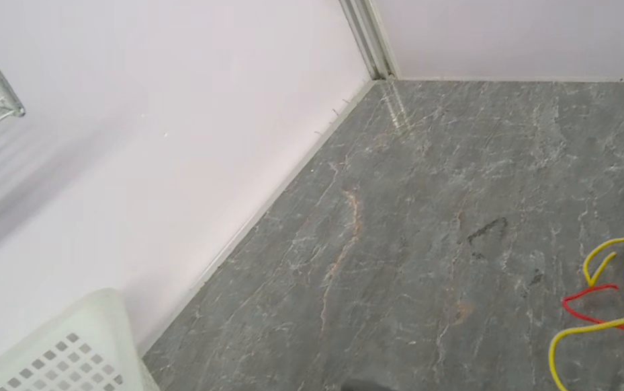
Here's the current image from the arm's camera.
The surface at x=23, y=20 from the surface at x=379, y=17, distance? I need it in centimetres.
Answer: 44.6 cm.
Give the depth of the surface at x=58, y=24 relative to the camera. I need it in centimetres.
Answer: 47.2 cm.
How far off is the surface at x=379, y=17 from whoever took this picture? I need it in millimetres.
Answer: 692 mm.
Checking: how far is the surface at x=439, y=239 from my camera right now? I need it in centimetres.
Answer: 42.4 cm.
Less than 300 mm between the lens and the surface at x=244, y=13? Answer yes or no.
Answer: No.
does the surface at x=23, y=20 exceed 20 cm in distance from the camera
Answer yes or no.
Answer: Yes.
